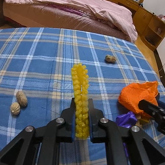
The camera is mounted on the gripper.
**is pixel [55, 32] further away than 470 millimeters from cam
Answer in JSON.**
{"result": false}

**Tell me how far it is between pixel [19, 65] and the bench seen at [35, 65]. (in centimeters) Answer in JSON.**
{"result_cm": 3.4}

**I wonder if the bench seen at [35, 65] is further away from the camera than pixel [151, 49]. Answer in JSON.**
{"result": false}

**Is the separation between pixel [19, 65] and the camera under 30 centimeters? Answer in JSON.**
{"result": true}

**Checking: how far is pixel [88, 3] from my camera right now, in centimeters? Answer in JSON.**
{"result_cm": 93.9}

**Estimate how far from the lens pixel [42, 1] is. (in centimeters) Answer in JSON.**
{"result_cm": 72.0}

